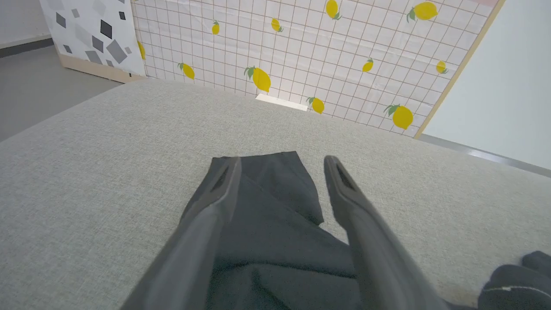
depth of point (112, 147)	24.6 cm.
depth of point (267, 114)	35.7 cm.
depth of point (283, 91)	92.1 cm.
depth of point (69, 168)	21.2 cm.
